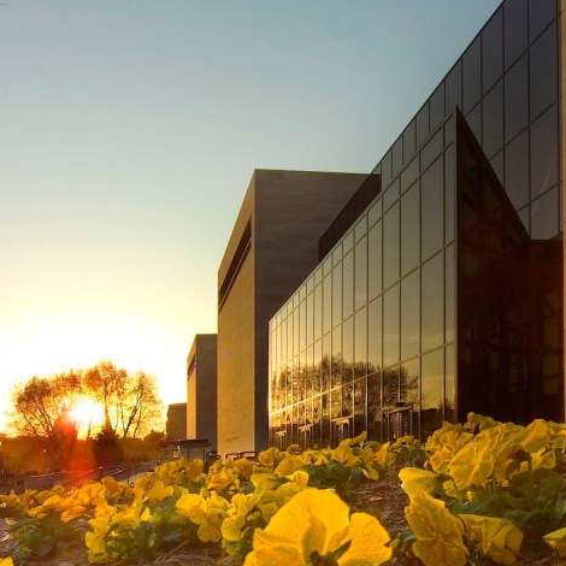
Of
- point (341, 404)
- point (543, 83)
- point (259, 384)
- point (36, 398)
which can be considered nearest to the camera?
point (543, 83)

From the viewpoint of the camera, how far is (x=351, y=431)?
22.1 metres

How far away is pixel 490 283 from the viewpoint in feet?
47.2

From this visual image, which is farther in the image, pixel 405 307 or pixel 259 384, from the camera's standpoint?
pixel 259 384

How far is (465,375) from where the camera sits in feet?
46.5

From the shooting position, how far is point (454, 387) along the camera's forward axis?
1422cm

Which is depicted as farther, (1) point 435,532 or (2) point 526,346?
(2) point 526,346

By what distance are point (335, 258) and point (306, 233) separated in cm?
2086

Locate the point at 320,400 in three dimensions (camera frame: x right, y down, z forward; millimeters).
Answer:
(1161, 3561, 27031)

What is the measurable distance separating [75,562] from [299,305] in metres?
28.6

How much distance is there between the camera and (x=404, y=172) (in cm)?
1861

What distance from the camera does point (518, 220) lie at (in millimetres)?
14009

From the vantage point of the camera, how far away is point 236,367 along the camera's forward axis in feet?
182

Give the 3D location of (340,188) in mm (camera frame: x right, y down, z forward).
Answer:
(3111, -5116, 48098)

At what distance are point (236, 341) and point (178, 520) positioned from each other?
52.1 m

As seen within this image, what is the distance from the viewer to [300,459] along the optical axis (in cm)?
522

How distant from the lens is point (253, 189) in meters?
47.7

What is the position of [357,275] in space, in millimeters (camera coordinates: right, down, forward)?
(1918, -202, 22924)

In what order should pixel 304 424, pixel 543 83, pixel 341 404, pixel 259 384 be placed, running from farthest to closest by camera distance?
pixel 259 384, pixel 304 424, pixel 341 404, pixel 543 83

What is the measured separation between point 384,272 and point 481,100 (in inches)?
193

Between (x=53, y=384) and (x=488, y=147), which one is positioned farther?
(x=53, y=384)

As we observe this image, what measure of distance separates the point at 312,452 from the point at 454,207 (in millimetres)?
9272

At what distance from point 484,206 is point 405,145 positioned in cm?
565
